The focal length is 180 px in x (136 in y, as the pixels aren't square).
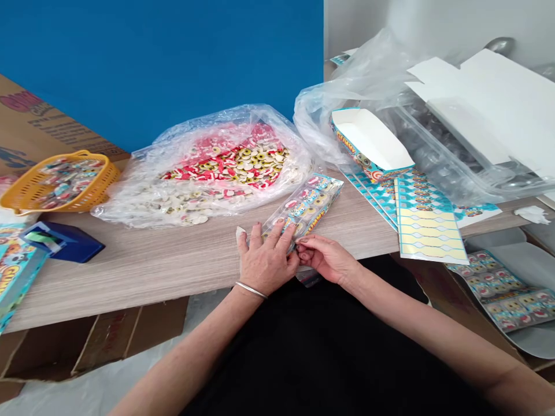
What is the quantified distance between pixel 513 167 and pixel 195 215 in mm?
692

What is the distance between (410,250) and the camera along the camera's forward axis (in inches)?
13.11

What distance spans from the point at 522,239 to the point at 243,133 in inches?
36.39

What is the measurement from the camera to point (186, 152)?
0.532 metres

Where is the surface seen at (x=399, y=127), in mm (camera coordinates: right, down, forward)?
(333, -292, 447)

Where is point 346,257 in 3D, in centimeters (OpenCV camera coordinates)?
(11.7, 11.3, 29.3)

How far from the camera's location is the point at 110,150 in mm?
663

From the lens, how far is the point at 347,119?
499 millimetres

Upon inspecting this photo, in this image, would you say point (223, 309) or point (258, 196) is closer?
point (223, 309)

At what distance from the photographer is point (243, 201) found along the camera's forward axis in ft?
1.579

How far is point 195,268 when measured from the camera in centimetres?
42.9

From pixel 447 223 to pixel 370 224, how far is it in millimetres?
162

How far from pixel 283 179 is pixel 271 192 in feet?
0.204

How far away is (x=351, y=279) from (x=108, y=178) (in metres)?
0.682

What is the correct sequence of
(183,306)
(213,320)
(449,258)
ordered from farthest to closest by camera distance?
(183,306)
(449,258)
(213,320)

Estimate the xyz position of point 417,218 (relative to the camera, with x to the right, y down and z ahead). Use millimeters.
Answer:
(314, 31, 362)

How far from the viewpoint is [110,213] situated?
48.8cm

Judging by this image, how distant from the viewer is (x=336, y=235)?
1.294ft

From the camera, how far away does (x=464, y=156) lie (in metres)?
0.332

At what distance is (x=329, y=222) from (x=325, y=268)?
141 mm

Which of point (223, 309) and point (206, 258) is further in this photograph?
point (206, 258)

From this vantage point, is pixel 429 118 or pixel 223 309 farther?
pixel 429 118

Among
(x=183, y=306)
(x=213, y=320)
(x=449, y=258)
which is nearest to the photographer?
(x=213, y=320)
